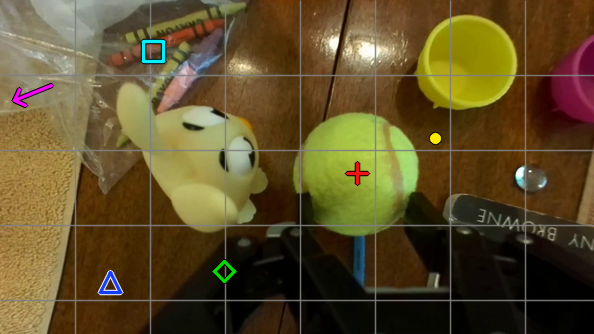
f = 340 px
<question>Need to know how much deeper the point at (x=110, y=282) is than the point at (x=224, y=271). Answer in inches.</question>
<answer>5</answer>
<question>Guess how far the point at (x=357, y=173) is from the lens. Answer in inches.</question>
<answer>6</answer>
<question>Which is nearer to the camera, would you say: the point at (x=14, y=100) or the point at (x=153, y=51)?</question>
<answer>point at (x=14, y=100)</answer>
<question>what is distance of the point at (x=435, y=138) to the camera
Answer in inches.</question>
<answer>10</answer>
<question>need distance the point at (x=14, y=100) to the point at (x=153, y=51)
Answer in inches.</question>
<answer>3</answer>
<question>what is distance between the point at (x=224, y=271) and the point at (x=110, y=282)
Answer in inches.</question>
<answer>7</answer>
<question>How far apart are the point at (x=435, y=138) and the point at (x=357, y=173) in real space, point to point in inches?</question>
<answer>5</answer>
